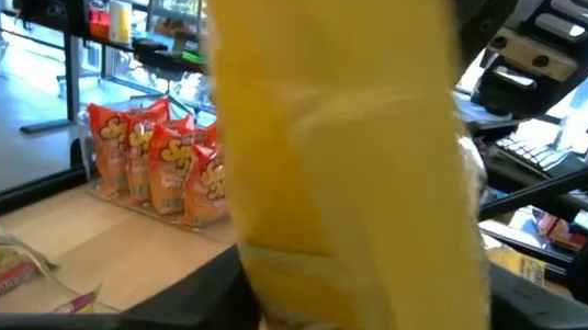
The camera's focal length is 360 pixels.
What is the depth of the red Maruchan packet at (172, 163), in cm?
47.5
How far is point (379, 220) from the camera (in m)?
0.05
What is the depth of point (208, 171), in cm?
43.0
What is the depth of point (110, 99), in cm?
338.2
